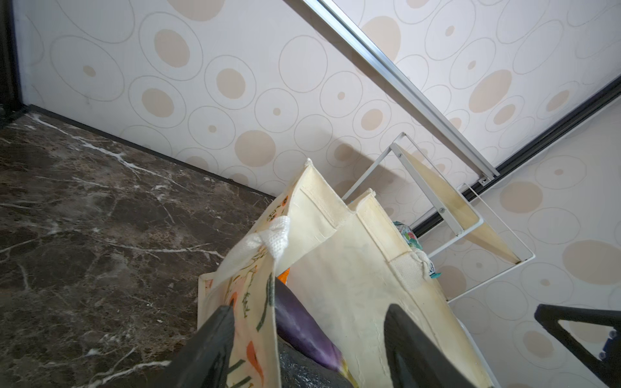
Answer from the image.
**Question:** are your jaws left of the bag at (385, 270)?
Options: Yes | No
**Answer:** Yes

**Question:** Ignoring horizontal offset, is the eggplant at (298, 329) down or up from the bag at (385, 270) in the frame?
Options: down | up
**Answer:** down

